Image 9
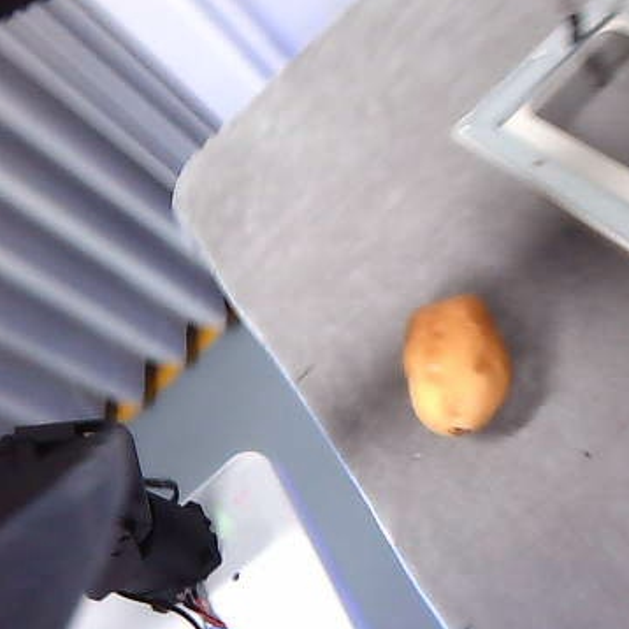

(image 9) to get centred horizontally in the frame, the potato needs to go left.
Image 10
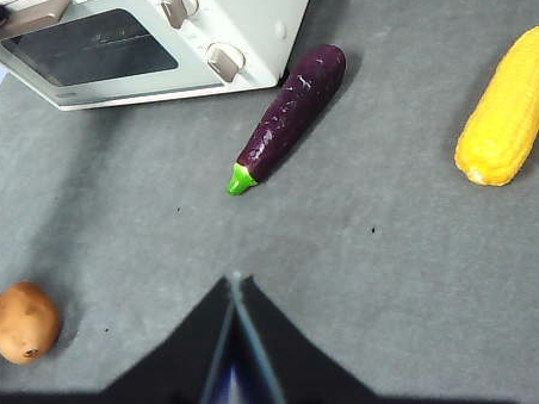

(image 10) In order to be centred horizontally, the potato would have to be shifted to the right.
